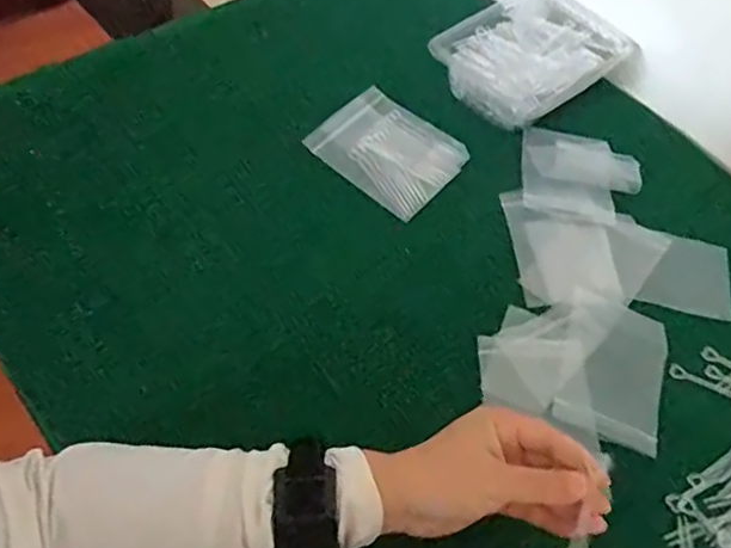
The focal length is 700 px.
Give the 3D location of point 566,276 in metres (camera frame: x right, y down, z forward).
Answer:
(0.164, 0.002, 0.569)

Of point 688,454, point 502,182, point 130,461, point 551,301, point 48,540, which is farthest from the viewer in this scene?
point 502,182

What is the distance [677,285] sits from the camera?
0.566 meters

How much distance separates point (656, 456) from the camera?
0.486 metres

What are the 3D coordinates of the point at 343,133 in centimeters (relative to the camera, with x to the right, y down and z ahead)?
(-1.9, -12.5, 62.6)

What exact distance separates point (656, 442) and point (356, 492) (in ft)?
0.760

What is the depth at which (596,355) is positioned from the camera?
1.712 feet

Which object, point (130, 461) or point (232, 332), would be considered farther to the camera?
point (232, 332)

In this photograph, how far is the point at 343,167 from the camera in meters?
0.612

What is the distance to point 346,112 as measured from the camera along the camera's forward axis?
2.101ft

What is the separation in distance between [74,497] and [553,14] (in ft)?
2.007

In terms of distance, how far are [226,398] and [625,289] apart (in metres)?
0.332

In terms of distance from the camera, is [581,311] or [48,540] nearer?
[48,540]

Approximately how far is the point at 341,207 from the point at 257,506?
28.5 cm

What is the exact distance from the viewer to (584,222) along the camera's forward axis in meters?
0.594

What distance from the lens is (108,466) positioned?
1.277ft

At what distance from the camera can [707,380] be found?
52.7 centimetres

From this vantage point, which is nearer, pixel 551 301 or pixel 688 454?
pixel 688 454

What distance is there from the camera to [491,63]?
2.165 feet

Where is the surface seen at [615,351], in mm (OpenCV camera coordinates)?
(190, 59, 527)

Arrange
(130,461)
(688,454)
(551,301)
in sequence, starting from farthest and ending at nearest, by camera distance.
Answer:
(551,301) > (688,454) > (130,461)

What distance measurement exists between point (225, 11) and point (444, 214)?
331 mm

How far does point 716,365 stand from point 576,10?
387mm
